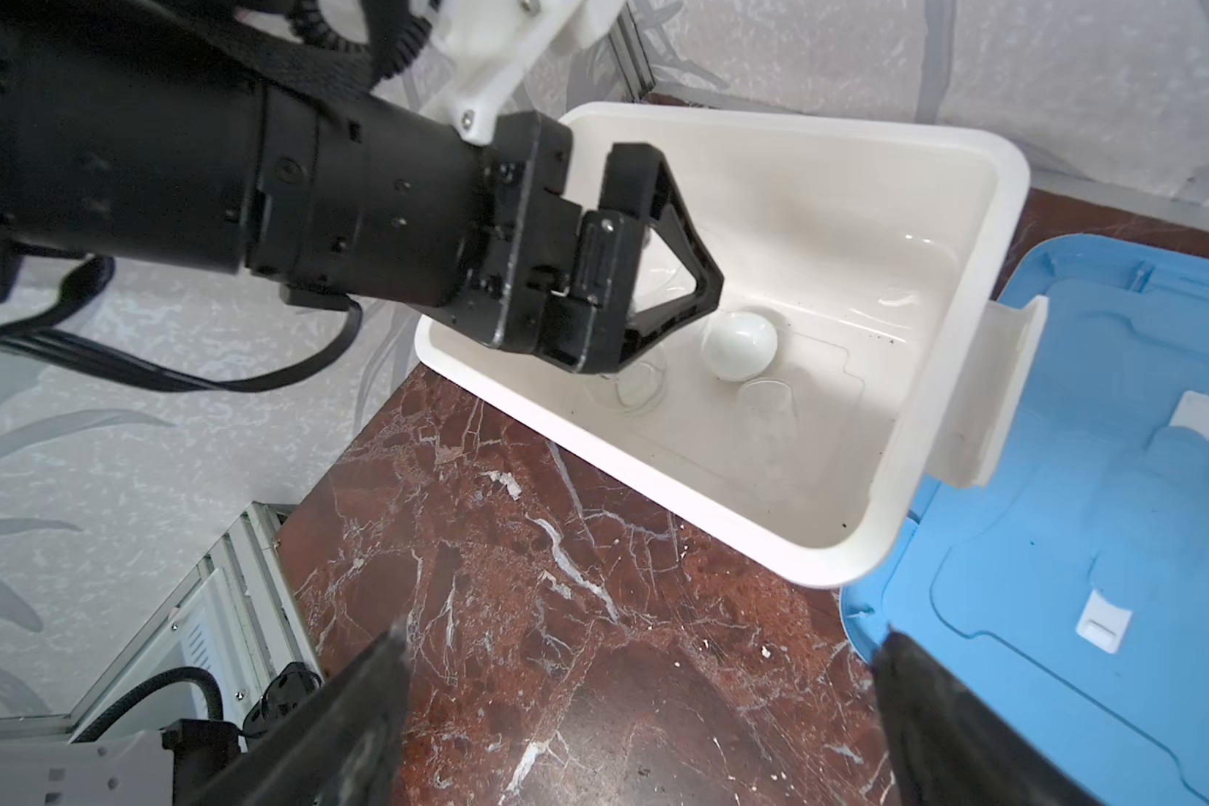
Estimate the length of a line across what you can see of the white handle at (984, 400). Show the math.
Real size ≈ 9.2 cm
Endpoints: (953, 485), (1019, 309)
Apparent size = √((1019 − 953)² + (485 − 309)²) = 188 px
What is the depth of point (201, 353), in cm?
50.8
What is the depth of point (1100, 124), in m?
0.388
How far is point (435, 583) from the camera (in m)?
0.466
